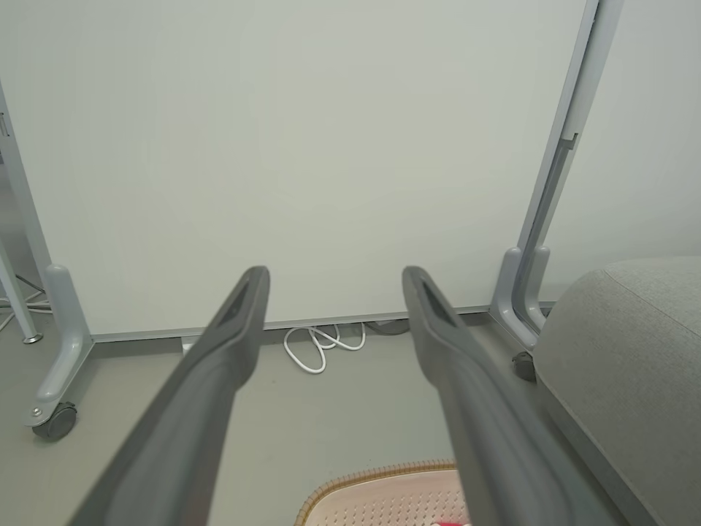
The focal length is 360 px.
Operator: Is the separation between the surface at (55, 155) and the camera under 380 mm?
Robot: nope
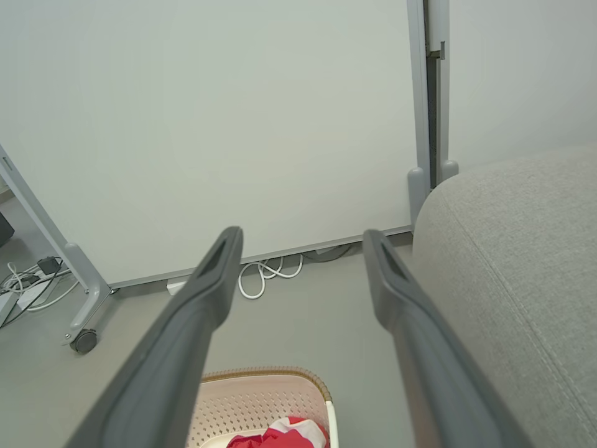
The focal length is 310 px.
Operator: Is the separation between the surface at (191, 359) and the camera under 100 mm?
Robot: yep
